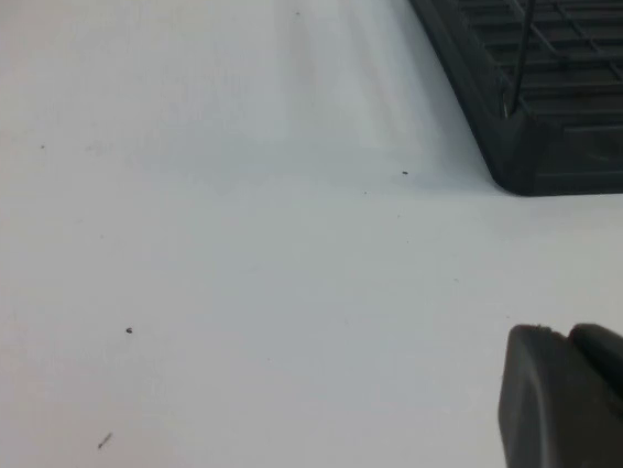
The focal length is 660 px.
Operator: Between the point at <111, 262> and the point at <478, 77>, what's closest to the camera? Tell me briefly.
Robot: The nearer one is the point at <111, 262>.
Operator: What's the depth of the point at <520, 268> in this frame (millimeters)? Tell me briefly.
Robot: It's 324mm away.
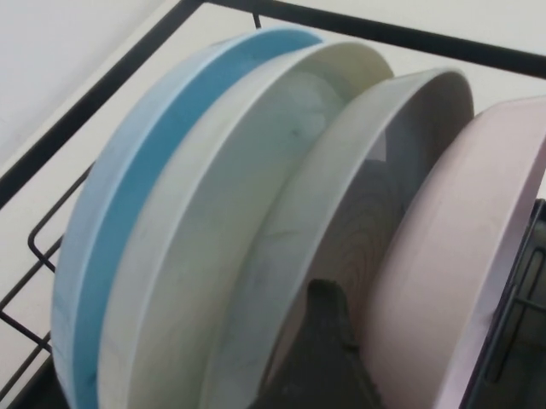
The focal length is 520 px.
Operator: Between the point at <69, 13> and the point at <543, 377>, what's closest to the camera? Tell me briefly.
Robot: The nearer one is the point at <543, 377>.
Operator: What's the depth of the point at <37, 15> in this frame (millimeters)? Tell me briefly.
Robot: It's 462mm away.
